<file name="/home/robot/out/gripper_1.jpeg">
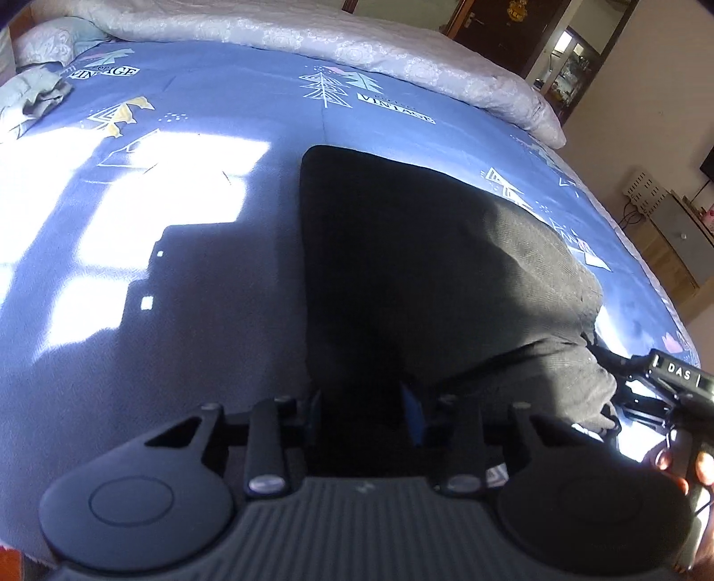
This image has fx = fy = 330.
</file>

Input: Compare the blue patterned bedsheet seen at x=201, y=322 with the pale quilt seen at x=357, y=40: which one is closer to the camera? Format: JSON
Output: {"answer": "blue patterned bedsheet"}
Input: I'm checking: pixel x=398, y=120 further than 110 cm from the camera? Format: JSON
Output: {"answer": false}
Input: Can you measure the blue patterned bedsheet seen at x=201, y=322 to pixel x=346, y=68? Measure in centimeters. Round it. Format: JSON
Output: {"answer_cm": 74}
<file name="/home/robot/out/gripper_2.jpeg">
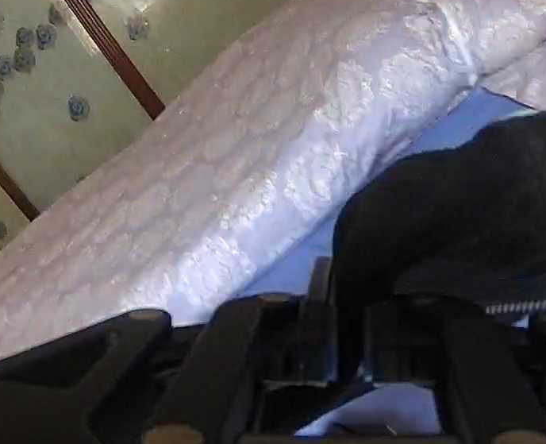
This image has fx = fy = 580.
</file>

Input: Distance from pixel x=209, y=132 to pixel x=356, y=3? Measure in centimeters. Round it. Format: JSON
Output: {"answer_cm": 35}
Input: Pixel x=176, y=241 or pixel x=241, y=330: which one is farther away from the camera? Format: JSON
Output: {"answer": "pixel x=176, y=241"}
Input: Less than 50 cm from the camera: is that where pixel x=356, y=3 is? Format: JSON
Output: {"answer": false}
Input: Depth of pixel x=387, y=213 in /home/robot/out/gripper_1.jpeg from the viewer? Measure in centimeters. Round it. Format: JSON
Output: {"answer_cm": 19}
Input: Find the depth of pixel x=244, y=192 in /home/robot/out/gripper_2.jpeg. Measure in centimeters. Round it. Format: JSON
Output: {"answer_cm": 77}
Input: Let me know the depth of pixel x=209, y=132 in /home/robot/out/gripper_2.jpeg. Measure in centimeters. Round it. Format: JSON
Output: {"answer_cm": 105}
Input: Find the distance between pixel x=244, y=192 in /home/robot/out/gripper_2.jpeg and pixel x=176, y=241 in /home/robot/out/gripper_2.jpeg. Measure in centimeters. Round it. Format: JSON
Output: {"answer_cm": 12}
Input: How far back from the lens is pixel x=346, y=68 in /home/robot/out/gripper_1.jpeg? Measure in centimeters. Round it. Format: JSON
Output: {"answer_cm": 64}
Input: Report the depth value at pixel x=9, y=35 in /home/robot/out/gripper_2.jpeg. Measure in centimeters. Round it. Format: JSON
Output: {"answer_cm": 181}
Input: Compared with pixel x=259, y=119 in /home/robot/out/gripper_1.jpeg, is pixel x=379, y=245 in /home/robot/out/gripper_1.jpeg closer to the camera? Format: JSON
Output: {"answer": true}
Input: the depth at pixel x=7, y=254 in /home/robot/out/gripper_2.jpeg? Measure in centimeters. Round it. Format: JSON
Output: {"answer_cm": 140}
